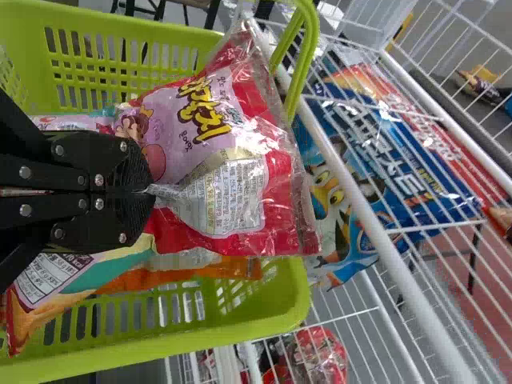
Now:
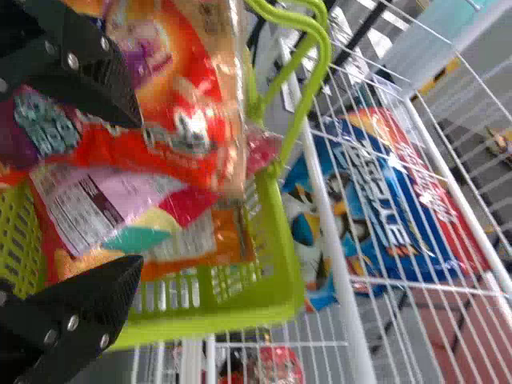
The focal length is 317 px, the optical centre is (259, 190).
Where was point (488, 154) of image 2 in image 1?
[465, 94]
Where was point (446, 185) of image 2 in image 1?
[444, 124]
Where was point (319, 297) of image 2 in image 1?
[343, 267]
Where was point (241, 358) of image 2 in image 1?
[277, 349]
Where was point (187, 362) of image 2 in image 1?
[223, 366]
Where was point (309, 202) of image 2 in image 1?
[310, 174]
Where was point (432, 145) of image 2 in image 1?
[420, 89]
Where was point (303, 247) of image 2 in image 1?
[316, 221]
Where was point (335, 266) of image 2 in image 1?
[368, 223]
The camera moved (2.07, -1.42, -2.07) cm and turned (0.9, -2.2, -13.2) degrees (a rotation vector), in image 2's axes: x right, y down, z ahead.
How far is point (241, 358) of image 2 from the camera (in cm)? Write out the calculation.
Match in image 1: (277, 349)
Lens distortion: small
With the camera's turn undone = (277, 349) rotated by (-0.9, 2.2, 13.2) degrees = (252, 357)
Disparity in x = 252 - 241 = 11 px
Pixels from centre = 252 - 259 = -7 px
Depth = (focal length * move right - pixels from centre * move ahead) / disparity = (317 * 2.07 - (-7) * (-2.07)) / 11 = (656.19 - 14.49) / 11 = 641.7 / 11 = 58.3 cm
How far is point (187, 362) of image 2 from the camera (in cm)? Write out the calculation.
Match in image 1: (223, 366)
Lens distortion: small
With the camera's turn undone = (223, 366) rotated by (-0.9, 2.2, 13.2) degrees = (195, 360)
Disparity in x = 195 - 187 = 8 px, too small to triangulate
Depth ~ 68.9 cm
